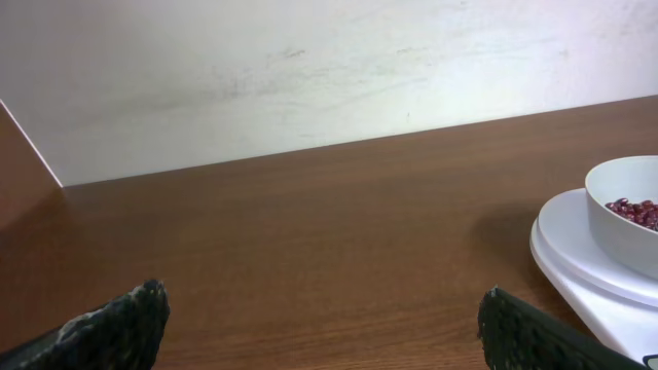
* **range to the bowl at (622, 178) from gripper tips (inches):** 13
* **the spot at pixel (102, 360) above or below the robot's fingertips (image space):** below
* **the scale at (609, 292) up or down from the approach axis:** down
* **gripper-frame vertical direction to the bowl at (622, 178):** down
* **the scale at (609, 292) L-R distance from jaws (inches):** right by 8
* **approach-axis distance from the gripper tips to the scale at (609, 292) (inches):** 4
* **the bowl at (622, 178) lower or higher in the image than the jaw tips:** higher
